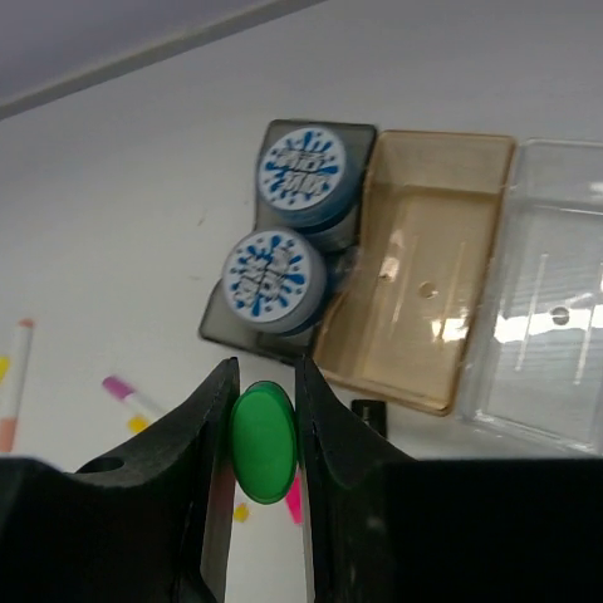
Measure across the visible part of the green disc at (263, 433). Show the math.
Real size ≈ 2.6 cm
Edge pixels: (261, 381), (266, 504)
Size in the image = √((266 − 261)² + (504 − 381)²) = 123 px
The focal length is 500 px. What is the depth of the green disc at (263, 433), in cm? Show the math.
Depth = focal length × real size / size in the image = 500 × 2.6 / 123 = 10.6 cm
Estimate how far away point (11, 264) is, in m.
0.51
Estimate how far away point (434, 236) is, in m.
0.34
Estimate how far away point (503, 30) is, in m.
0.36
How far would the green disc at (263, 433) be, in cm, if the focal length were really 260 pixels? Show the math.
Depth = focal length × real size / size in the image = 260 × 2.6 / 123 = 5.5 cm
